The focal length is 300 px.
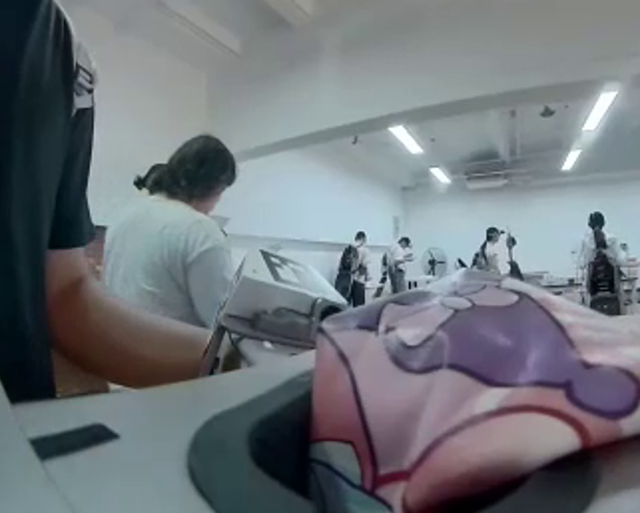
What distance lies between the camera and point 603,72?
3.400ft

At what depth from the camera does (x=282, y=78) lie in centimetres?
235.4

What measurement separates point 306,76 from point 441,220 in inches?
129.55

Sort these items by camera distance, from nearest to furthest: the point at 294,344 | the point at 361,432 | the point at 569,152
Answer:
the point at 361,432 < the point at 294,344 < the point at 569,152

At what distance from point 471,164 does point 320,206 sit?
247.3 cm

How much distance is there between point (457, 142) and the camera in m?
3.851

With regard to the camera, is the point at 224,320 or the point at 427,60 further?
the point at 427,60

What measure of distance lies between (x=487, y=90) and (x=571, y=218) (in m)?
3.405

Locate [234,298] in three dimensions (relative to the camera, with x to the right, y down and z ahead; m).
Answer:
(-0.058, 0.029, 0.213)

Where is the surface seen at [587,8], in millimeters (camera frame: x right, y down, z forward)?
(1583, -1526, 985)

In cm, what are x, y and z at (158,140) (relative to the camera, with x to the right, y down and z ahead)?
(-146.6, -95.0, 252.3)

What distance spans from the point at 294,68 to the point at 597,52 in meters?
2.286

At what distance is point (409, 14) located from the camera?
5.477 ft

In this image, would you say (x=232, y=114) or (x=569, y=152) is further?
(x=569, y=152)

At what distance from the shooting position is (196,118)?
9.084ft

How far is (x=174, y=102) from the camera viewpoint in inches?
101.59

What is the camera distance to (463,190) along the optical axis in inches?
169.78

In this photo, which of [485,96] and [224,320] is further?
[485,96]

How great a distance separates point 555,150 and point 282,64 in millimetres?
4022

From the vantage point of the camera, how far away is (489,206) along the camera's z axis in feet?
13.552

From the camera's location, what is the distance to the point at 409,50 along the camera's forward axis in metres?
1.709

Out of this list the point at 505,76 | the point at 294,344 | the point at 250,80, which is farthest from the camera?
the point at 250,80

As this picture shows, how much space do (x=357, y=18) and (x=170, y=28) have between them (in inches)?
69.02
